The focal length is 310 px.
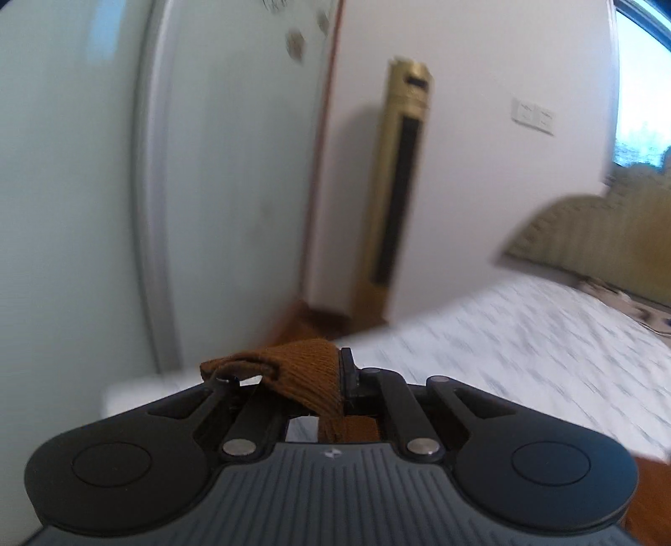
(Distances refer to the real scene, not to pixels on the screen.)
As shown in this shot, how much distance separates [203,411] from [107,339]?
1.377 feet

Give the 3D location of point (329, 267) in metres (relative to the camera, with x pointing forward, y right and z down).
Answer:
(1.258, -0.008, -0.045)

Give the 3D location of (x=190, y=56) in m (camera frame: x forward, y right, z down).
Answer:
(0.344, -0.210, -0.330)

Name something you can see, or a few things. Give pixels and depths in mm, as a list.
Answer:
- tall gold fan (399, 177): 837 mm
- brown cuff (306, 374): 89 mm

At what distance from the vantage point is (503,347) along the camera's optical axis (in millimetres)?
383

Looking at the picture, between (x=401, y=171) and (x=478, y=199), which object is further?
(x=478, y=199)

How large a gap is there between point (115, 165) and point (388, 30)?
1.03 metres

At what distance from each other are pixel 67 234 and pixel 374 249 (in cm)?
79.9

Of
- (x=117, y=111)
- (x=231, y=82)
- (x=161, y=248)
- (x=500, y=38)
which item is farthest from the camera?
(x=500, y=38)

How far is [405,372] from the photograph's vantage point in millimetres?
297

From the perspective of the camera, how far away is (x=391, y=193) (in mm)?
857

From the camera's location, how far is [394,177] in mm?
837

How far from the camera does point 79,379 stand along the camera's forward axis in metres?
0.31

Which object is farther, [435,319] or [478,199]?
[478,199]

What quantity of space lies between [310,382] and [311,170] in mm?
1086

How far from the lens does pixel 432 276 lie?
3.789 feet

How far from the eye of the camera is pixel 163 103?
1.088 feet

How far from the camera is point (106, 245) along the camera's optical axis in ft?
1.11
